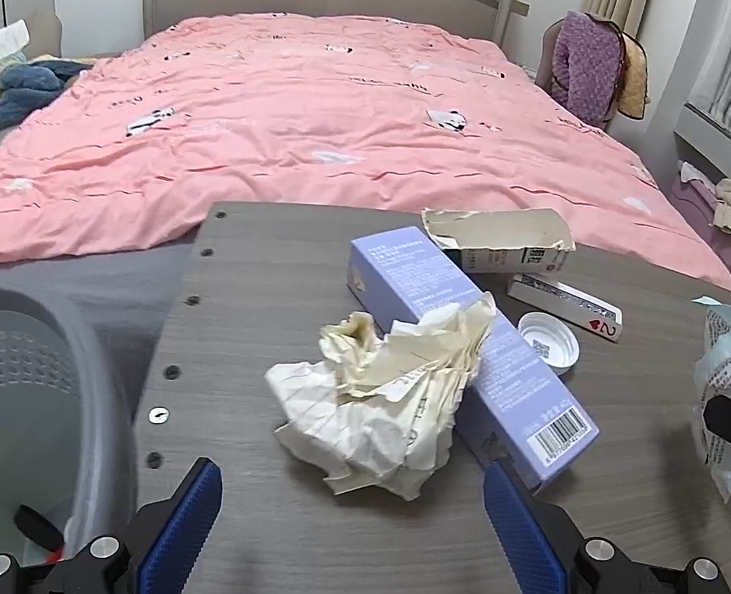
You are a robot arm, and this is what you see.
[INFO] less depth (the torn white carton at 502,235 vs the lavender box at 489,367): lavender box
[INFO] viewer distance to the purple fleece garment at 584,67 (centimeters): 121
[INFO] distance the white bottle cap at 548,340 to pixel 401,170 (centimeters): 38
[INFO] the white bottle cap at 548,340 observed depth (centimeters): 23
